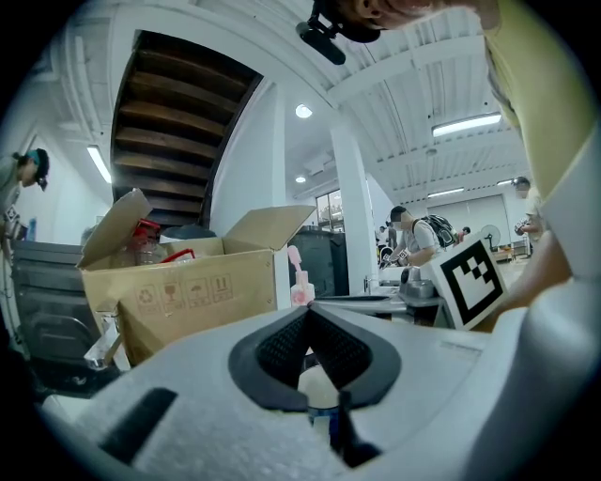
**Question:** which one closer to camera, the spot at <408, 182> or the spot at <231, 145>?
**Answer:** the spot at <231, 145>

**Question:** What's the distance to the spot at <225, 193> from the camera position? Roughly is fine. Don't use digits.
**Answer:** one hundred forty-two centimetres

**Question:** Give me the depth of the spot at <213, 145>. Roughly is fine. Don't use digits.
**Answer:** one hundred twenty-seven centimetres

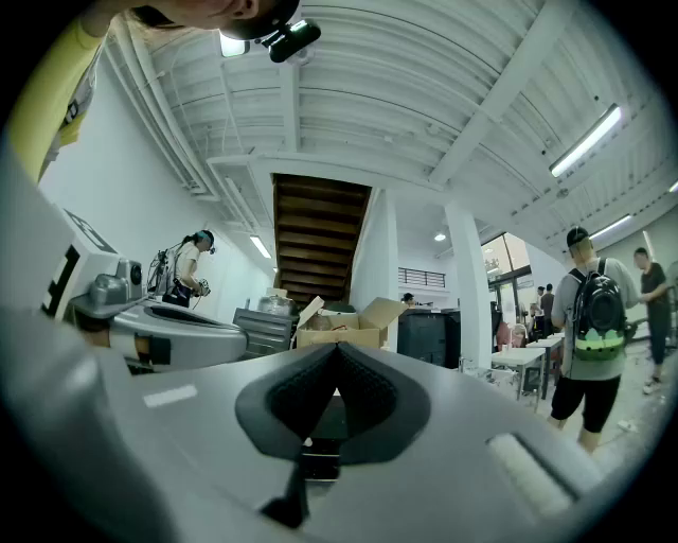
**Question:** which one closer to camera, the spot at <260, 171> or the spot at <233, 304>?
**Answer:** the spot at <260, 171>

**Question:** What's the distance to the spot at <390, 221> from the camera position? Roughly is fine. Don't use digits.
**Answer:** one hundred sixty centimetres

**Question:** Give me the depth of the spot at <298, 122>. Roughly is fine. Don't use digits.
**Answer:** one hundred twenty centimetres

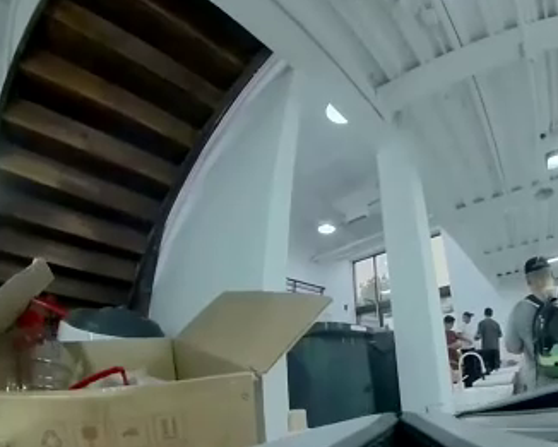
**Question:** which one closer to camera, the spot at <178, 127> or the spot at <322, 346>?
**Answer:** the spot at <322, 346>

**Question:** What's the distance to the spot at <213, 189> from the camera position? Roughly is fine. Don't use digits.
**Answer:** one hundred sixty-seven centimetres

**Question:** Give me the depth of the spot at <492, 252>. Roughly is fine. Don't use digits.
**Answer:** three hundred eighteen centimetres

